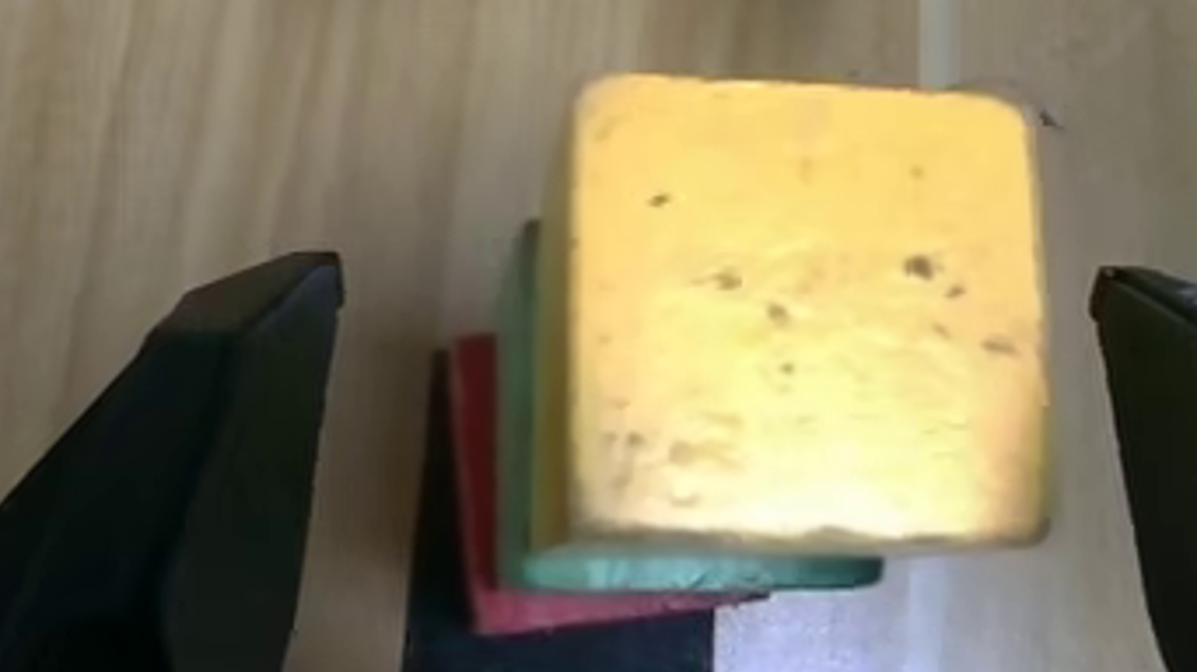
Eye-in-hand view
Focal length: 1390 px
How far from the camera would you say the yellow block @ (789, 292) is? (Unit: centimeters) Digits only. 10.4
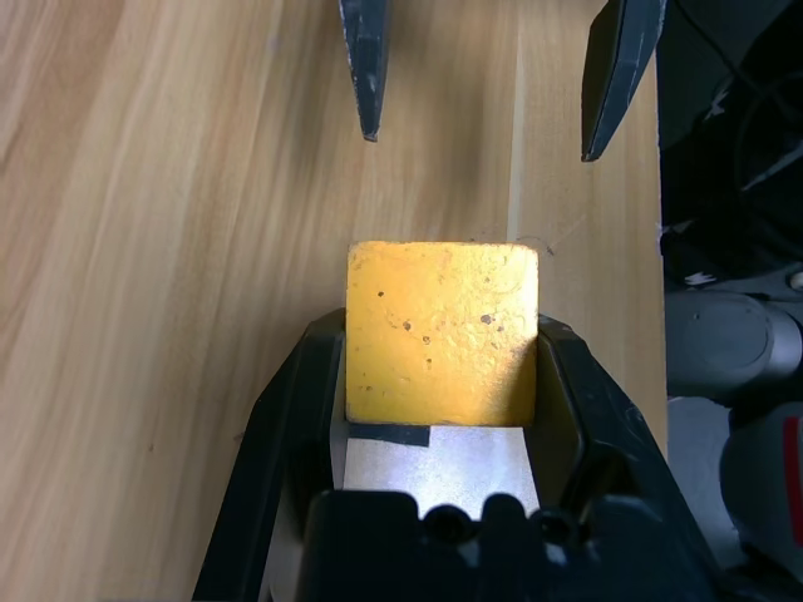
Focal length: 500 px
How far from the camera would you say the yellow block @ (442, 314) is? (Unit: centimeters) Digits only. 10.5
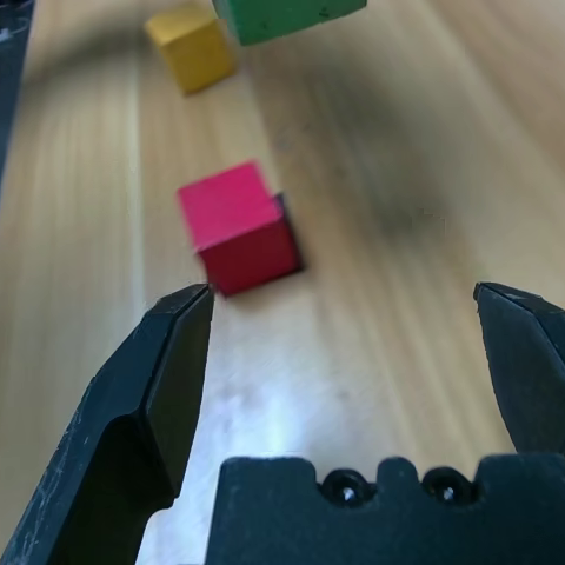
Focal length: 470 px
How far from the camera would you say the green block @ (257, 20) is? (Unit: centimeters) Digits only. 13.9
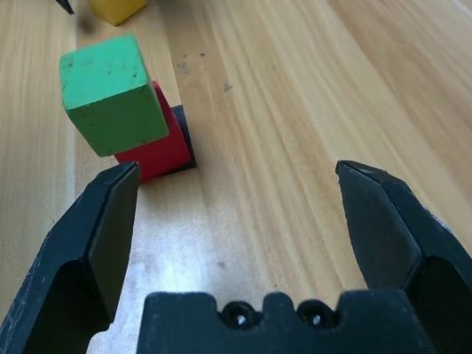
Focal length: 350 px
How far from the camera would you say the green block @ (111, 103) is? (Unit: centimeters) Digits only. 16.2
